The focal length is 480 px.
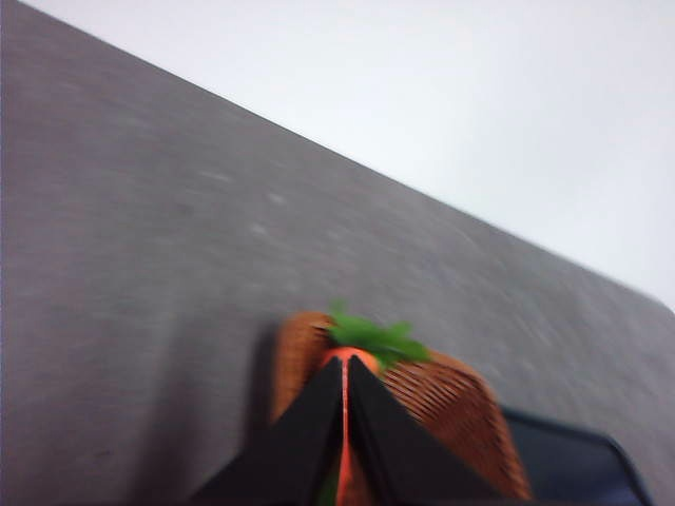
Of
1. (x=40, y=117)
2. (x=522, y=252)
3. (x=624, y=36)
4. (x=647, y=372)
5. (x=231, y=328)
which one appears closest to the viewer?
(x=231, y=328)

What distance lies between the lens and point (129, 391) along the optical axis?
1.039ft

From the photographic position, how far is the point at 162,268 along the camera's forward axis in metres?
0.408

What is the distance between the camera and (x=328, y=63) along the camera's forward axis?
2.223 feet

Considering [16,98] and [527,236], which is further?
[527,236]

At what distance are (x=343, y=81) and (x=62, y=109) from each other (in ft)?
1.191

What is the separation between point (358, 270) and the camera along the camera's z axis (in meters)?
0.560

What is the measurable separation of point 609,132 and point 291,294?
2.059ft

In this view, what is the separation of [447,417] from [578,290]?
59.6cm

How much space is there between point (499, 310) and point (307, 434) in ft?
2.050

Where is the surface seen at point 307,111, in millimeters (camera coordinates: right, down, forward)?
(-66, -212, 721)

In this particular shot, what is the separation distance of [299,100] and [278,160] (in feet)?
0.375

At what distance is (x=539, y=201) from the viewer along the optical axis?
2.870 ft

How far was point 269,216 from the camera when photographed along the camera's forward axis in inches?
21.51

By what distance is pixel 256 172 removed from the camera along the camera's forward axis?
1.982ft

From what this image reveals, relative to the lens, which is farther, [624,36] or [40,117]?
[624,36]

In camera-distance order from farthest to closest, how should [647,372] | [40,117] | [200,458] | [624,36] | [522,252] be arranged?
1. [522,252]
2. [647,372]
3. [624,36]
4. [40,117]
5. [200,458]

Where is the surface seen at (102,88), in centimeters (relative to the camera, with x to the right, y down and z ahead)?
(-28.9, -19.2, 56.2)

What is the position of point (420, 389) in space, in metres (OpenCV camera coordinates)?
(0.059, 0.117, 0.407)

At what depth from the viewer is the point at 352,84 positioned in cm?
70.0

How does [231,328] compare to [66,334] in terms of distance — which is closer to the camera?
[66,334]

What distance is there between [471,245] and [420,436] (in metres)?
0.727

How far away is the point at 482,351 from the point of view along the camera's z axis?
57.2cm
